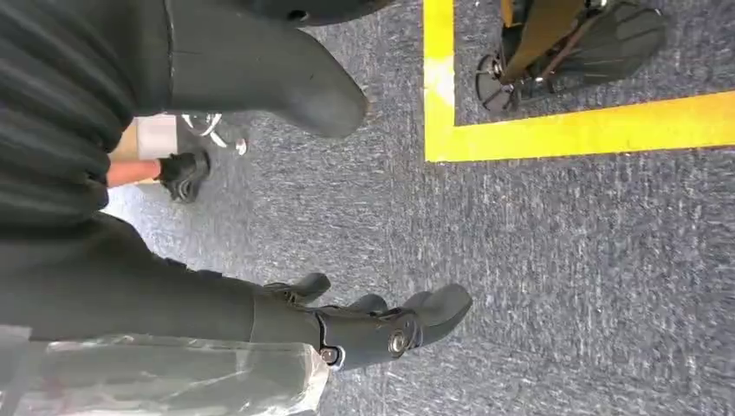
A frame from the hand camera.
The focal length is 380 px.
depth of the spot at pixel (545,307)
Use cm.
Approximately 56.6 centimetres
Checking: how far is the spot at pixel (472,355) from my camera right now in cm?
Approximately 64.6 centimetres
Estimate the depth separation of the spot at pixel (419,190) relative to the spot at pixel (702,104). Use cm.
Approximately 24.9 centimetres
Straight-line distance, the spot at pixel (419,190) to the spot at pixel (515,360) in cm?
Approximately 32.5 centimetres
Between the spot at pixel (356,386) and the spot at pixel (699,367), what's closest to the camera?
The spot at pixel (699,367)
